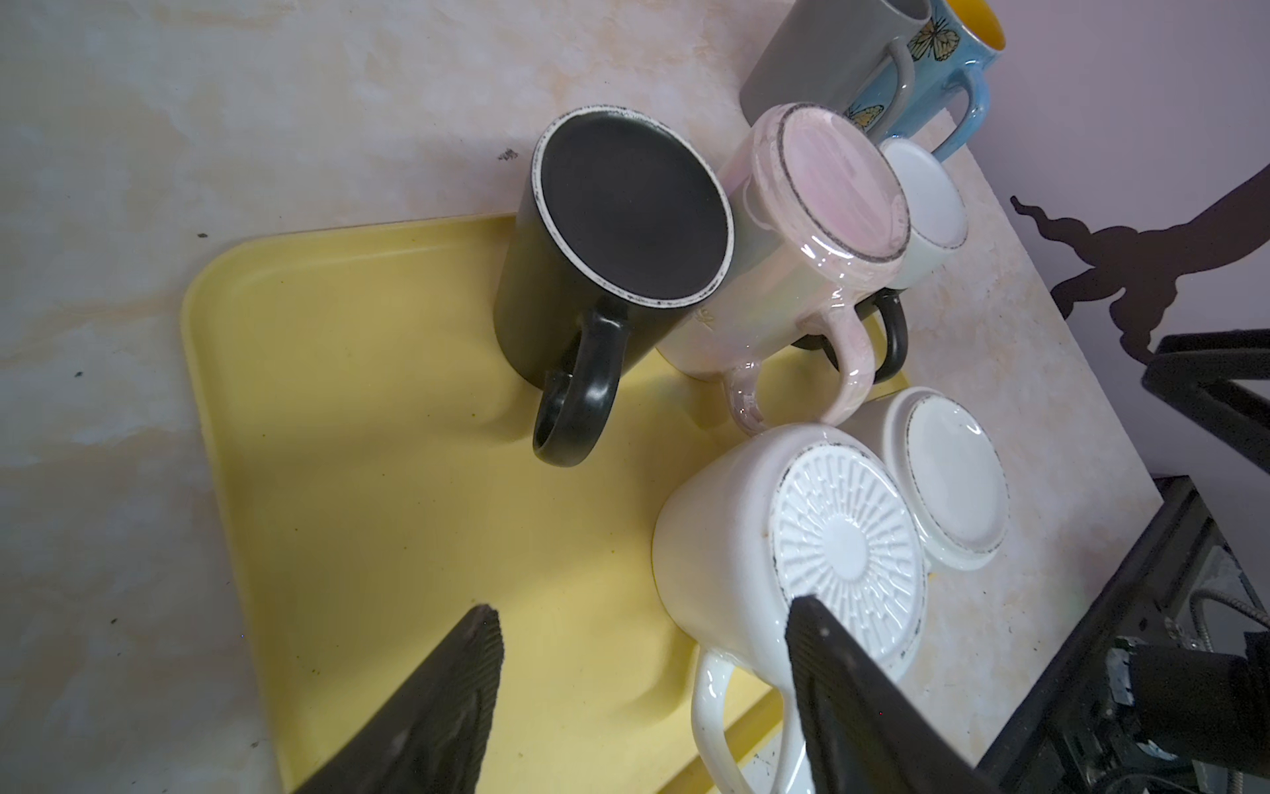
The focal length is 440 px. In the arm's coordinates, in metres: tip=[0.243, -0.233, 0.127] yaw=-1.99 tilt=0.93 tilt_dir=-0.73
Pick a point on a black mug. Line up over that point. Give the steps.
Black mug: pixel (619, 252)
Where the gripper would land: (534, 609)
Gap right in the image ≈ 0.001 m
Gap up in the image ≈ 0.107 m
Image right, in the arm's axes = (cos(yaw), sin(yaw)) = (cos(-1.99), sin(-1.99)) = (-0.407, -0.913)
Image up, in the arm's axes = (-sin(yaw), cos(yaw)) = (0.913, -0.407)
Move = gap right × image right + gap up × image up = 0.001 × (-0.407, -0.913) + 0.107 × (0.913, -0.407) = (0.097, -0.044) m
Target = tip + move = (0.243, -0.233) + (0.097, -0.044) = (0.340, -0.277) m
Length of the move = √(0.097² + (-0.044)²) = 0.107 m
Lined up before the move (within 0.02 m)? 0.107 ≥ 0.02, so no
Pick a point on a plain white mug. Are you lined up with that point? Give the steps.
Plain white mug: pixel (787, 522)
Where the gripper would land: (534, 609)
Gap right in the image ≈ 0.069 m
Gap up in the image ≈ 0.027 m
Image right, in the arm's axes = (cos(yaw), sin(yaw)) = (cos(-1.99), sin(-1.99)) = (-0.407, -0.913)
Image up, in the arm's axes = (-sin(yaw), cos(yaw)) = (0.913, -0.407)
Move = gap right × image right + gap up × image up = 0.069 × (-0.407, -0.913) + 0.027 × (0.913, -0.407) = (-0.003, -0.074) m
Target = tip + move = (0.243, -0.233) + (-0.003, -0.074) = (0.240, -0.307) m
Length of the move = √((-0.003)² + (-0.074)²) = 0.074 m
Lined up (within 0.02 m)? 0.074 ≥ 0.02, so no
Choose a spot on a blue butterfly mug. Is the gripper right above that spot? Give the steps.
Blue butterfly mug: pixel (959, 42)
Where the gripper would land: (534, 609)
Gap right in the image ≈ 0.254 m
Gap up in the image ≈ 0.346 m
Image right, in the arm's axes = (cos(yaw), sin(yaw)) = (cos(-1.99), sin(-1.99)) = (-0.407, -0.913)
Image up, in the arm's axes = (-sin(yaw), cos(yaw)) = (0.913, -0.407)
Move = gap right × image right + gap up × image up = 0.254 × (-0.407, -0.913) + 0.346 × (0.913, -0.407) = (0.213, -0.373) m
Target = tip + move = (0.243, -0.233) + (0.213, -0.373) = (0.456, -0.606) m
Length of the move = √(0.213² + (-0.373)²) = 0.430 m
Lined up (within 0.02 m)? 0.430 ≥ 0.02, so no
